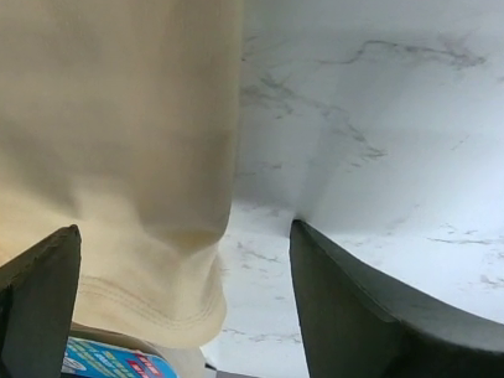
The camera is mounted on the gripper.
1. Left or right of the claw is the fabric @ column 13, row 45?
left
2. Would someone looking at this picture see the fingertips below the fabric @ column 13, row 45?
yes
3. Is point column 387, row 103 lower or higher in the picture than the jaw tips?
higher
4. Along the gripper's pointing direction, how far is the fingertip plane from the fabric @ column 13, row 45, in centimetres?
~0.5 centimetres
